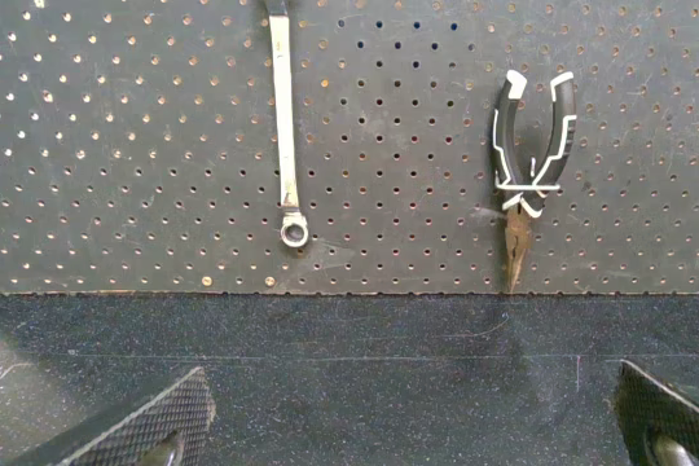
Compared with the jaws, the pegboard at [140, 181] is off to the left.
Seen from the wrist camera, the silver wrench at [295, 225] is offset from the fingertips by 100 mm left.
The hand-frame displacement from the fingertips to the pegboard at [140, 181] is 215 mm left, 32 mm down and 218 mm forward.
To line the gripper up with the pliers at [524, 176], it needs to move 79 mm right.
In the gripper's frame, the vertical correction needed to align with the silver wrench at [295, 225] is 69 mm down.
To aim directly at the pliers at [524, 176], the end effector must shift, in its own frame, down.
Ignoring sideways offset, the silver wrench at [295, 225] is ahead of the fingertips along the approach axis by 225 mm.
